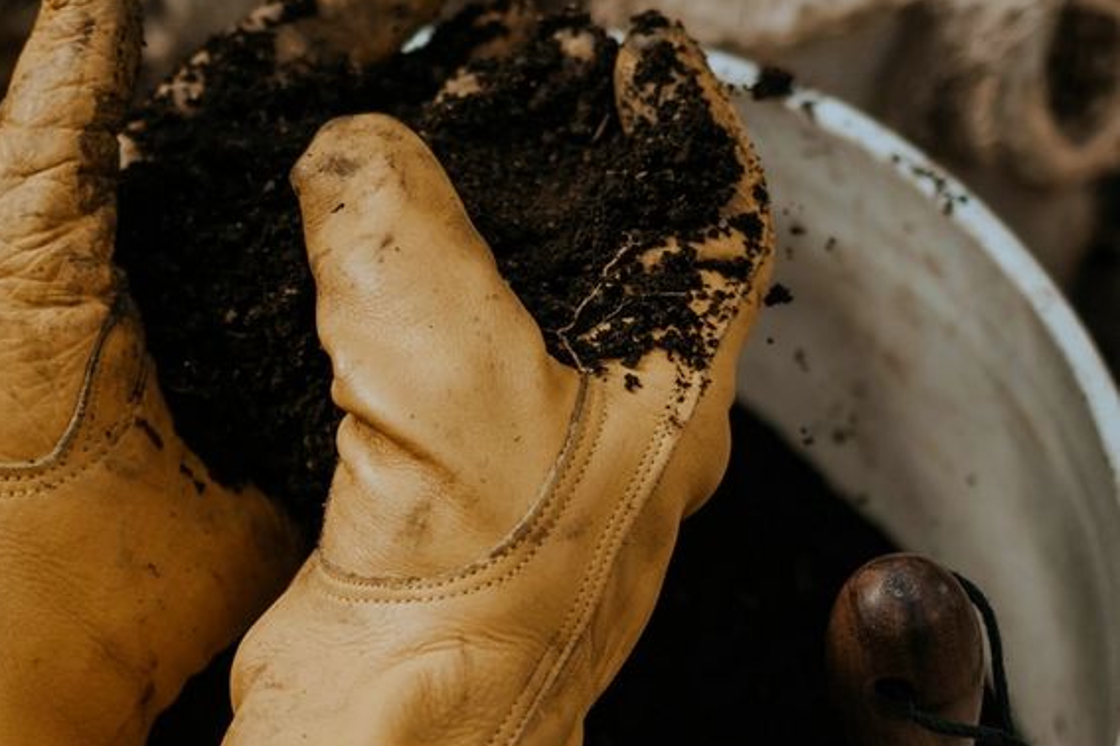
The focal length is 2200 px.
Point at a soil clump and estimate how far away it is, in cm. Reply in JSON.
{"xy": [502, 178], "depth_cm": 52.3}
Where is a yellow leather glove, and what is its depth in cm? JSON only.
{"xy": [473, 518], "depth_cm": 45.2}
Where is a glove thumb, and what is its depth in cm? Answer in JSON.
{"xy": [34, 231], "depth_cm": 48.2}
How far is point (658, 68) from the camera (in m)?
0.515
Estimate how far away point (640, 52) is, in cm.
51.9
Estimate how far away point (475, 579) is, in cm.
45.0
